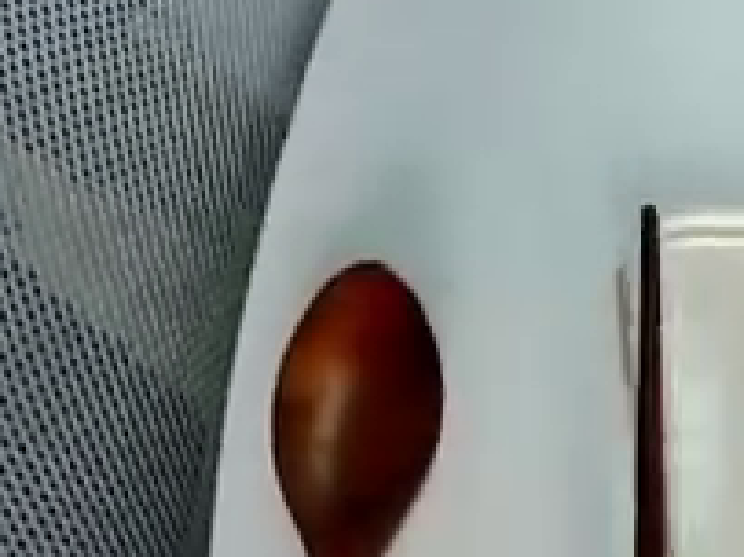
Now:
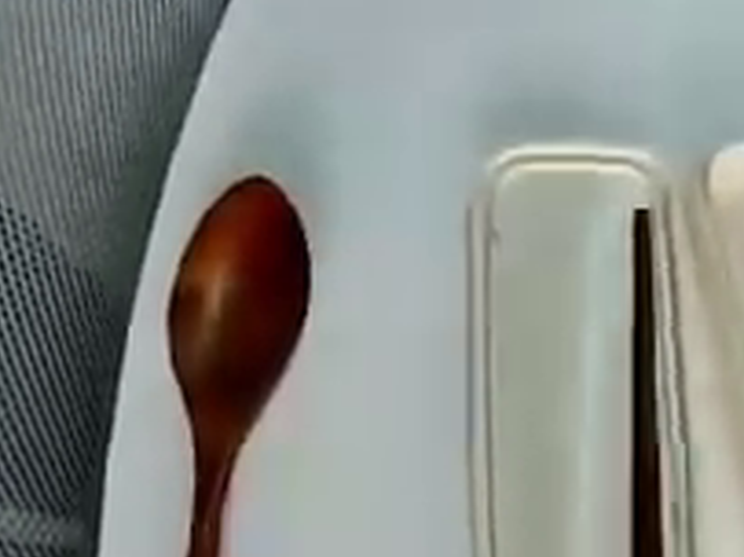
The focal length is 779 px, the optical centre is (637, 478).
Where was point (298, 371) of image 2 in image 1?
[437, 485]
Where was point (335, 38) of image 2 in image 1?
[438, 104]
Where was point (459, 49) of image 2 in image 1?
[581, 111]
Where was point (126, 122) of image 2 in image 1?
[204, 204]
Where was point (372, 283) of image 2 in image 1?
[513, 381]
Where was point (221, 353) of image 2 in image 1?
[343, 468]
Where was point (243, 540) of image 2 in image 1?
out of view
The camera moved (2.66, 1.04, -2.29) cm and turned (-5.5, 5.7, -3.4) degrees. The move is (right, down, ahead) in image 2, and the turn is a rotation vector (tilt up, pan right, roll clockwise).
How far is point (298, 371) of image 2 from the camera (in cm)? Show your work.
Match in image 1: (437, 485)
Lens distortion: too large to triangulate
Estimated depth ≈ 18.9 cm
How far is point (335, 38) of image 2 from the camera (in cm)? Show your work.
Match in image 1: (438, 104)
Lens distortion: too large to triangulate
Estimated depth ≈ 20.3 cm
